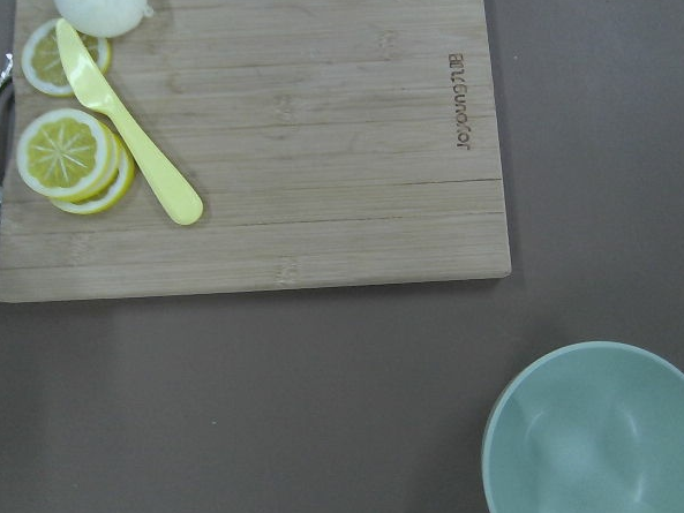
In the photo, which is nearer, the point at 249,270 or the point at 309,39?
the point at 249,270

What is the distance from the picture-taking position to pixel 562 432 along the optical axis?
1.119 feet

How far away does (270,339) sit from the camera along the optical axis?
1.143 ft

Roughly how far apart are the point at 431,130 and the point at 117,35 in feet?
0.72

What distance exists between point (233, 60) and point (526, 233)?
0.23m

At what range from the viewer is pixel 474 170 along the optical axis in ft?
1.15

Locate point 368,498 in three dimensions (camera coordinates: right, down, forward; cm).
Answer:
(1.6, 15.0, 33.3)

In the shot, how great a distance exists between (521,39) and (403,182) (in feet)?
0.47

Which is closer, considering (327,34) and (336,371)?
(336,371)

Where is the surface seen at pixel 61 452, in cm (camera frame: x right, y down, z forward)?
(-17.5, 12.2, 33.6)

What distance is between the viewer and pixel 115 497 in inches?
13.07

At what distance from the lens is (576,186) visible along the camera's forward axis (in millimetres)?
366

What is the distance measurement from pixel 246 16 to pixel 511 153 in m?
0.21

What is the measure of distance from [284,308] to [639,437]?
23.8 centimetres

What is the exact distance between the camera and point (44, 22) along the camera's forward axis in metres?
0.37

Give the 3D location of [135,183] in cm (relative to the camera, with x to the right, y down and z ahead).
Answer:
(-13.3, -4.7, 34.8)

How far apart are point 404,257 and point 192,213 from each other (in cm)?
13.7

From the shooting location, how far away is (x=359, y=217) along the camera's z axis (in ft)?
1.13

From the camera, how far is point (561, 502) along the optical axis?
33.5cm

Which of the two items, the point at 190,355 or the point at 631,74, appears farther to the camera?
the point at 631,74

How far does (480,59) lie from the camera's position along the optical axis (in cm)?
36.5
